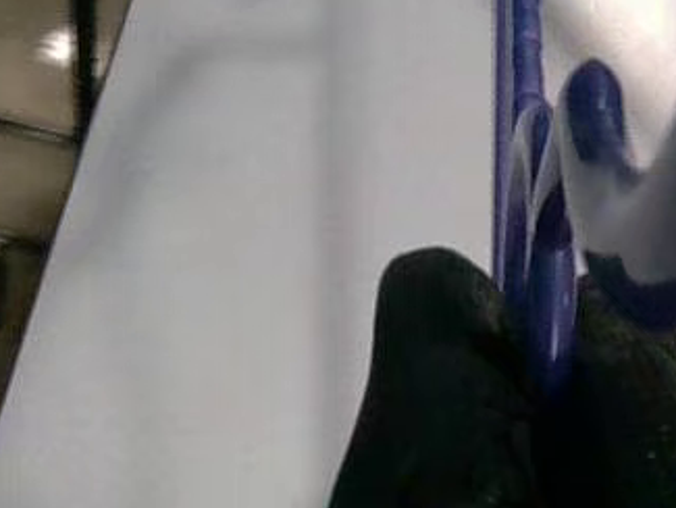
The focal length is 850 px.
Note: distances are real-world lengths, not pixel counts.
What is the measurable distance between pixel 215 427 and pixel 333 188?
70 mm

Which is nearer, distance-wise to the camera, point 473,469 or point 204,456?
point 473,469

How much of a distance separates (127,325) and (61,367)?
0.02 meters

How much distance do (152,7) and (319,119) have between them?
55 mm

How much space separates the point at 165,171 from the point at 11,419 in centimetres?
6.8

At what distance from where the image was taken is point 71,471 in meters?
0.18

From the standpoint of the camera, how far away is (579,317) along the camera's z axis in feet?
0.24

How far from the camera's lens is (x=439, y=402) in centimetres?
6.5

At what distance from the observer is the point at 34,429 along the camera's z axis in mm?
182

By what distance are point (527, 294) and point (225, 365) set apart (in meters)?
0.13

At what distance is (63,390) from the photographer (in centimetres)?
18.7

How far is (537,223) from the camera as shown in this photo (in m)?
0.08

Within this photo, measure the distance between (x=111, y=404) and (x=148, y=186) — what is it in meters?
0.06

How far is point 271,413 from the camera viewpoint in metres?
0.20

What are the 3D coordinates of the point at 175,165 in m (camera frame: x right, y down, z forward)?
(-0.040, -0.022, 0.219)

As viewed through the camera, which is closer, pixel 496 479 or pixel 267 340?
pixel 496 479

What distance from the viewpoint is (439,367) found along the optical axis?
0.225 ft

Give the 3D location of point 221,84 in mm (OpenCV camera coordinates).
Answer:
(-31, -46, 233)

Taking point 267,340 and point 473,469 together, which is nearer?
point 473,469

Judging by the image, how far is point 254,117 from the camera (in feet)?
0.76

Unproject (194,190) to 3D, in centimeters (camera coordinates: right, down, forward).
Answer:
(-3.5, -1.6, 21.7)
